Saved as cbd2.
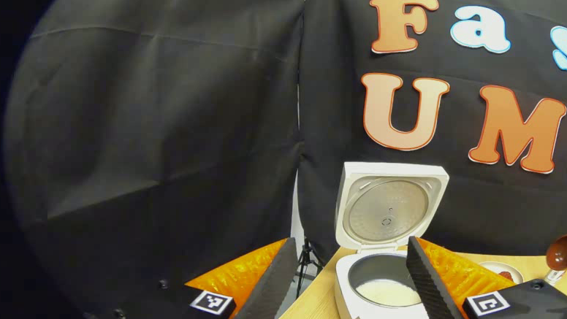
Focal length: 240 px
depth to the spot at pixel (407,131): 70.2 centimetres
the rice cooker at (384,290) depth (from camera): 45.4 centimetres
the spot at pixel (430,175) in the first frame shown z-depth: 35.0 centimetres
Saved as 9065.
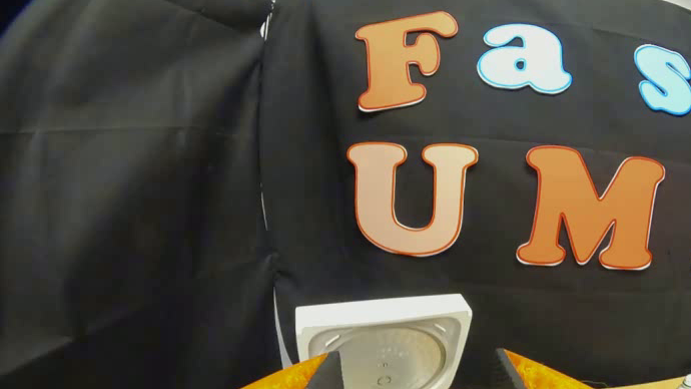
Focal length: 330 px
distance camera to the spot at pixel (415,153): 71.7 centimetres
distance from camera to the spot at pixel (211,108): 73.4 centimetres
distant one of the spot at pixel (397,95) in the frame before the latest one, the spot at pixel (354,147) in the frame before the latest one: the spot at pixel (354,147) in the frame before the latest one
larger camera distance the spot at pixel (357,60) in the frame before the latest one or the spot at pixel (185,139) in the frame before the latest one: the spot at pixel (357,60) in the frame before the latest one
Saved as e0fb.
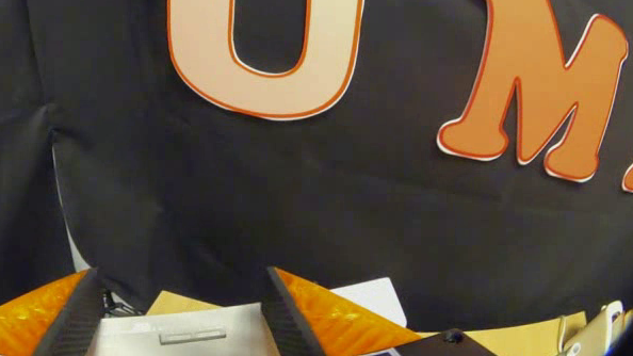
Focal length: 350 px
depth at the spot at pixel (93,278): 12.0 centimetres
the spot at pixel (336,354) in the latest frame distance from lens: 9.5 centimetres
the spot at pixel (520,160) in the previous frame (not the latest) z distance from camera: 61.0 centimetres
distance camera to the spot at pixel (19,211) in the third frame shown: 44.9 centimetres
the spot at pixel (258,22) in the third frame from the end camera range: 67.3 centimetres
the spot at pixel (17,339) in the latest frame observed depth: 6.4 centimetres
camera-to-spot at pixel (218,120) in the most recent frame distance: 45.8 centimetres
